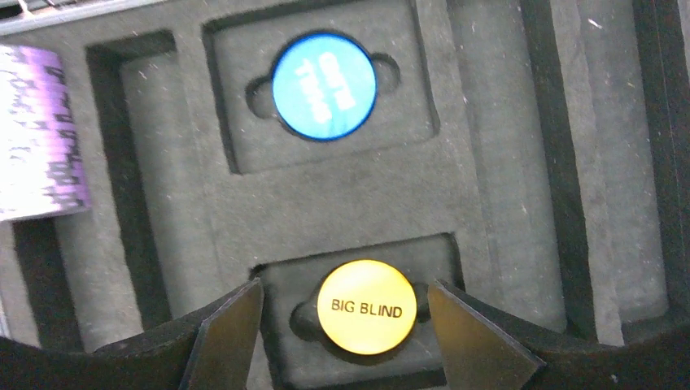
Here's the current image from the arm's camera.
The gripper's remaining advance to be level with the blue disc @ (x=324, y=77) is 3 inches.
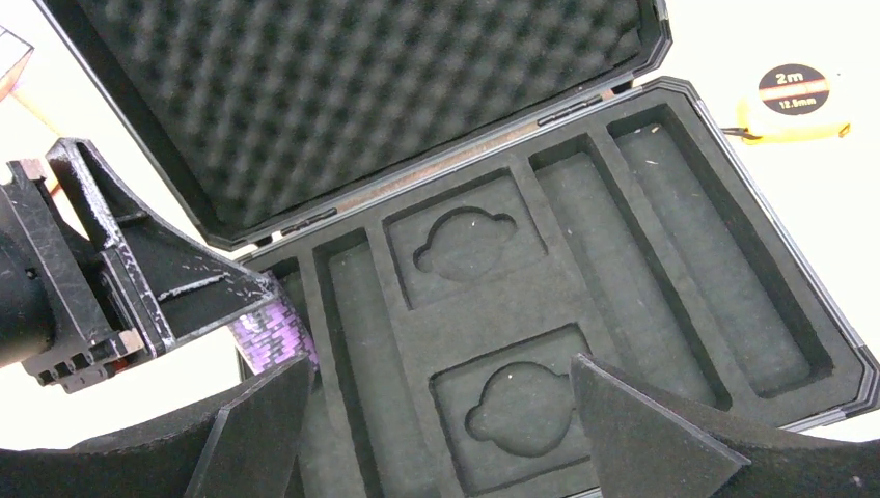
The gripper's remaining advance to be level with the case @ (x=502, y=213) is 6 inches.
